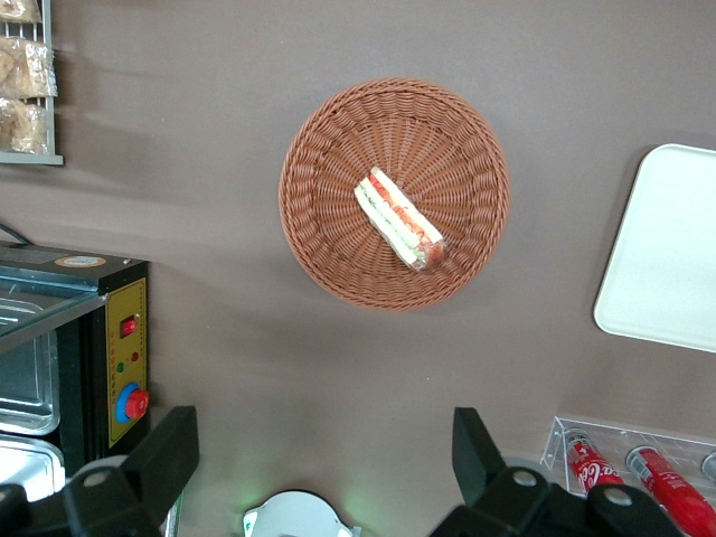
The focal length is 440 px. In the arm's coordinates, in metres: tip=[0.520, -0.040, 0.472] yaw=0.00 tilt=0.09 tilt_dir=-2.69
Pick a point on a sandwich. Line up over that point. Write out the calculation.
Sandwich: pixel (398, 219)
Going straight down, the gripper lands at: (378, 244)
Gap right in the picture ≈ 0.028 m
Gap up in the picture ≈ 0.042 m
Picture right, in the arm's axes = (cos(yaw), sin(yaw)) = (cos(0.00), sin(0.00)) = (1.000, 0.000)
Picture up, in the arm's axes = (-sin(yaw), cos(yaw)) = (0.000, 1.000)
Move = gap right × picture right + gap up × picture up = 0.028 × (1.000, 0.000) + 0.042 × (0.000, 1.000) = (0.028, 0.042) m
New position = tip + move = (0.520, -0.040) + (0.028, 0.042) = (0.548, 0.002) m
Distance to move = √(0.028² + 0.042²) = 0.050 m
Lined up already (within 0.02 m)? 0.050 ≥ 0.02, so no
